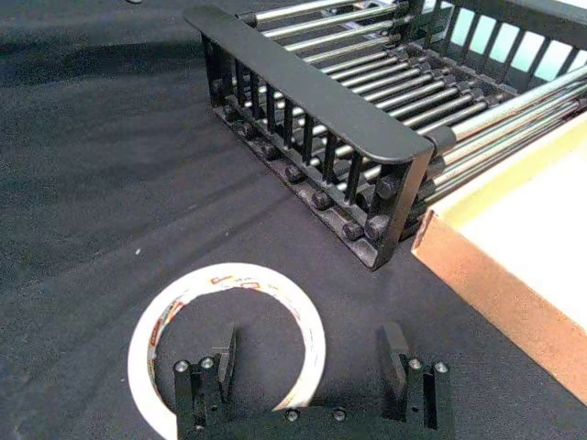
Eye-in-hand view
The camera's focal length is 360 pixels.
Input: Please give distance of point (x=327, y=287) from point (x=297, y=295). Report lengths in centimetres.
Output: About 2.4 centimetres
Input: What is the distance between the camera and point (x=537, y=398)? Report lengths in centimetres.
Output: About 16.9 centimetres
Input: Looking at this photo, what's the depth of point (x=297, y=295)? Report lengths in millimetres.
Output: About 193 millimetres
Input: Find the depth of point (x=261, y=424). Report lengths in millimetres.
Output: About 120 millimetres
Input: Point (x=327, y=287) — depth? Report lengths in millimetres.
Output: About 209 millimetres
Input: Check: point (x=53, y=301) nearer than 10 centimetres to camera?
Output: Nope
